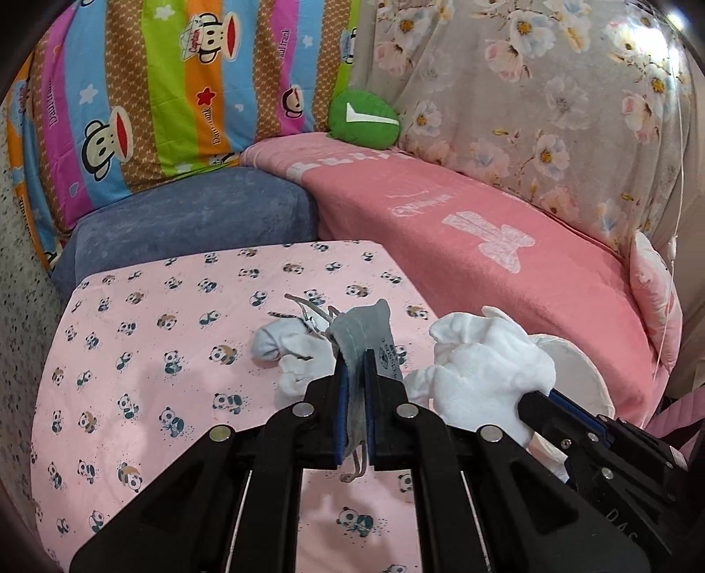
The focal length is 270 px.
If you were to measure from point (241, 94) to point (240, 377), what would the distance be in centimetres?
91.1

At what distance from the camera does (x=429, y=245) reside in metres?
0.543

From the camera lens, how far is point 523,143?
782mm

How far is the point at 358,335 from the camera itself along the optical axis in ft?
0.409

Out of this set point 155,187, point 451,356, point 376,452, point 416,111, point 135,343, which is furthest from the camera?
point 416,111

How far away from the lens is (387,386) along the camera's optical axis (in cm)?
9.4

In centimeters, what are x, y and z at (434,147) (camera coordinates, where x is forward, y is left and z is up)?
(107.6, -34.3, 63.9)

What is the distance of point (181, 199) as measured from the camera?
632 mm

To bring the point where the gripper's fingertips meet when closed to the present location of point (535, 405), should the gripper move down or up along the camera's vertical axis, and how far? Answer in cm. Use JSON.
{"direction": "down", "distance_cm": 2.4}

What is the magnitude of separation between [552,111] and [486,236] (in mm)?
657

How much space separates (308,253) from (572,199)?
3.208 feet

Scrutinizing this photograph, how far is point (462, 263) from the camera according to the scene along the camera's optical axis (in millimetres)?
507

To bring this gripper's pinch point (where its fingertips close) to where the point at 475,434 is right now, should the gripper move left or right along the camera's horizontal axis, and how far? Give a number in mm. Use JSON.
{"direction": "right", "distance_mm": 35}

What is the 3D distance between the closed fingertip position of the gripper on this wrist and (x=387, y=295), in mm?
305

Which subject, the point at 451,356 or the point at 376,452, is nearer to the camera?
the point at 376,452

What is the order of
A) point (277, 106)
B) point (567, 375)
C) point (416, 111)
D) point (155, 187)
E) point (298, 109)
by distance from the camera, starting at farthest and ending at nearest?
point (416, 111)
point (298, 109)
point (277, 106)
point (155, 187)
point (567, 375)

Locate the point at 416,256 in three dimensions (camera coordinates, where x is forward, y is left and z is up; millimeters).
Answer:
(574, -125, 70)

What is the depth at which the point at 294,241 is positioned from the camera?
2.623 ft

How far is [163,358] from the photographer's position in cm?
27.0

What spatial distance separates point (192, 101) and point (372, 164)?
0.652 m

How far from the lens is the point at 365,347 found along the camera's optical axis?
122 millimetres

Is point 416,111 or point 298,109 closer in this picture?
point 298,109

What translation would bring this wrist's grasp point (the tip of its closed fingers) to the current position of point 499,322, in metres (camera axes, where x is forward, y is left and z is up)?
(0.008, -0.080, 0.016)

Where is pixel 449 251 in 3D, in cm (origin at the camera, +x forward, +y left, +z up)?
(52.1, -18.2, 7.6)

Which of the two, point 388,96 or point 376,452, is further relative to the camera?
point 388,96

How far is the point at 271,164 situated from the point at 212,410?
821mm

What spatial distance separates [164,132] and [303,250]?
0.647 m
